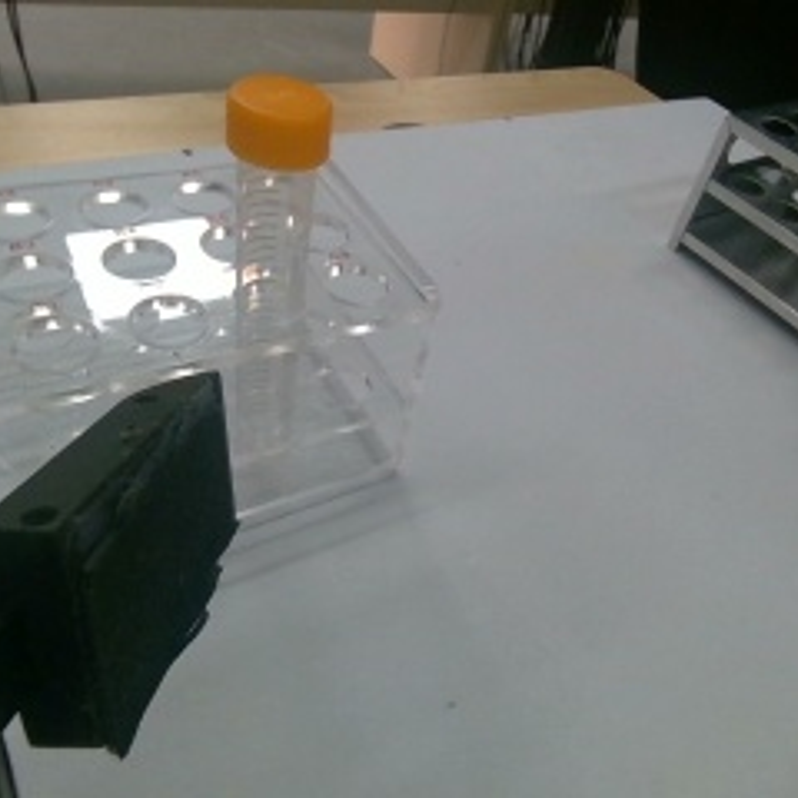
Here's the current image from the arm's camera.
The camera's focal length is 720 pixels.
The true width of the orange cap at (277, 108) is 2.0 cm.
